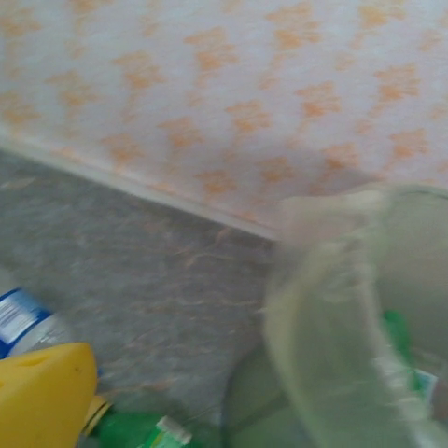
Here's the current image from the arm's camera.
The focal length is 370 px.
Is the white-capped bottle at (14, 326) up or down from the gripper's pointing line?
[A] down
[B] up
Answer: [A]
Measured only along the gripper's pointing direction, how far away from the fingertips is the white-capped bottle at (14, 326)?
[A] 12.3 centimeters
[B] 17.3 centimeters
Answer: [B]
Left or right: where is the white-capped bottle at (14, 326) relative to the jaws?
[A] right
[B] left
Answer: [B]
